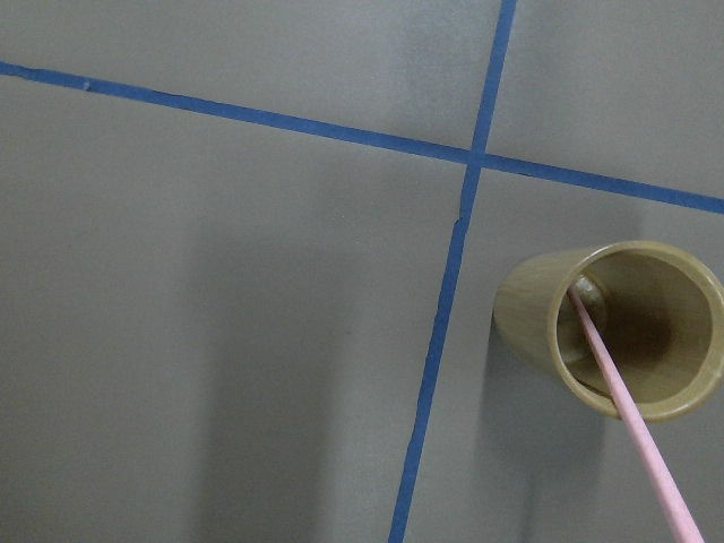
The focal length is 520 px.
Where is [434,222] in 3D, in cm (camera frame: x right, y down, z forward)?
(5.0, -3.4, 36.9)

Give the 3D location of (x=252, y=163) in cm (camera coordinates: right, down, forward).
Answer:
(-7.9, -7.6, 37.6)

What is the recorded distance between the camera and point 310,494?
14.50 inches

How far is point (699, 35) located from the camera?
36.3cm

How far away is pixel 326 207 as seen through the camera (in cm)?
37.3

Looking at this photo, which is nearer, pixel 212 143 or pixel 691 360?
pixel 691 360

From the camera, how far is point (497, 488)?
362mm

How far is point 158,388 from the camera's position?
14.77 inches

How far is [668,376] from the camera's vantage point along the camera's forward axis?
26.0cm

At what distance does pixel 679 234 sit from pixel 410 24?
0.239 metres

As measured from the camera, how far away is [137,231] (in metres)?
0.379

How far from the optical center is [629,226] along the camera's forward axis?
0.363m

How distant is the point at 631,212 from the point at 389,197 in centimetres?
16.8

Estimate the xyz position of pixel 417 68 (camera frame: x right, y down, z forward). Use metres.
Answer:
(0.039, -0.143, 0.373)

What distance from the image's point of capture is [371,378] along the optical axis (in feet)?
1.208

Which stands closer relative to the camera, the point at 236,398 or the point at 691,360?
the point at 691,360

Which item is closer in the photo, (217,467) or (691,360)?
(691,360)

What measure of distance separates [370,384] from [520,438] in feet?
0.362

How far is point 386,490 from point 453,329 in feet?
0.399

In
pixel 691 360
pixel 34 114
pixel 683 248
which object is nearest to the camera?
pixel 691 360

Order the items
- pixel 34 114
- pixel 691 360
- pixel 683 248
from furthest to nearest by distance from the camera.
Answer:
pixel 34 114
pixel 683 248
pixel 691 360

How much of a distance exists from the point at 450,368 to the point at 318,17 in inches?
10.55

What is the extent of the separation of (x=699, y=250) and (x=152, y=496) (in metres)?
0.421
